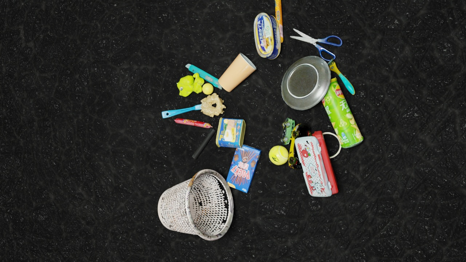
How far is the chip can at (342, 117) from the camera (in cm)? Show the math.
Opposite edges: (330, 79), (359, 143)
Actual size across the view ≈ 22.0 cm
Size in the image = sqrt((359 - 330)^2 + (143 - 79)^2) = 70 px
Focal length ≈ 330 px
Depth = focal length * actual size / size in the image = 330 * 22.0 / 70 = 103.7 cm
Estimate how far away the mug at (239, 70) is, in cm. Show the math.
Opposite edges: (222, 87), (249, 60)
Actual size across the view ≈ 13.4 cm
Size in the image = sqrt((249 - 222)^2 + (87 - 60)^2) = 38 px
Depth = focal length * actual size / size in the image = 330 * 13.4 / 38 = 116.4 cm
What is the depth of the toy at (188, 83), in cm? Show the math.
Opposite edges: (177, 87), (204, 80)
Actual size across the view ≈ 10.1 cm
Size in the image = sqrt((204 - 177)^2 + (87 - 80)^2) = 28 px
Depth = focal length * actual size / size in the image = 330 * 10.1 / 28 = 119.0 cm
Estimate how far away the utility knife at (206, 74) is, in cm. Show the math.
Opposite edges: (185, 65), (222, 88)
Actual size across the view ≈ 15.6 cm
Size in the image = sqrt((222 - 185)^2 + (88 - 65)^2) = 44 px
Depth = focal length * actual size / size in the image = 330 * 15.6 / 44 = 117.0 cm
